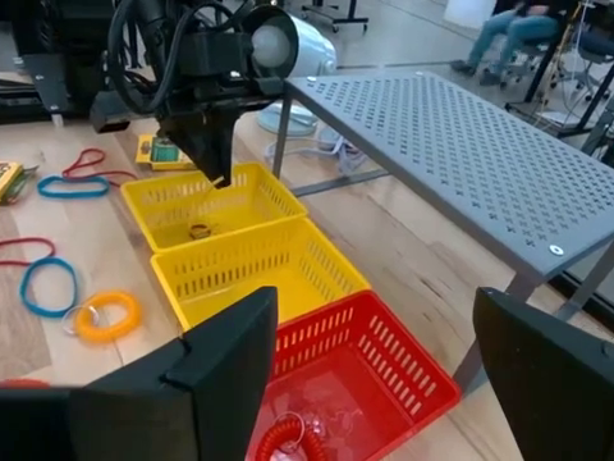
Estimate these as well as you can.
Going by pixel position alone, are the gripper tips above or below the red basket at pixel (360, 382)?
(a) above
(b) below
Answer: a
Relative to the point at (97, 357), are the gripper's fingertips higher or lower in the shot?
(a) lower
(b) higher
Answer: b
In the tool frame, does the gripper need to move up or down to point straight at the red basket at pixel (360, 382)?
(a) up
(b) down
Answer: b
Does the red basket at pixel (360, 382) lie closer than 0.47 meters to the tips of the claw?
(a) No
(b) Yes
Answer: b
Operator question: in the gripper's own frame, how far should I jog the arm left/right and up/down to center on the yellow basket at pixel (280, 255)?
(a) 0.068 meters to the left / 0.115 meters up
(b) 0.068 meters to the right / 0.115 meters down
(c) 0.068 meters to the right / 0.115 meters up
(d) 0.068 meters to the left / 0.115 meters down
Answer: d
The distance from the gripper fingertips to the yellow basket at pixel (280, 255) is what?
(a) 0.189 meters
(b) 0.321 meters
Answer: b
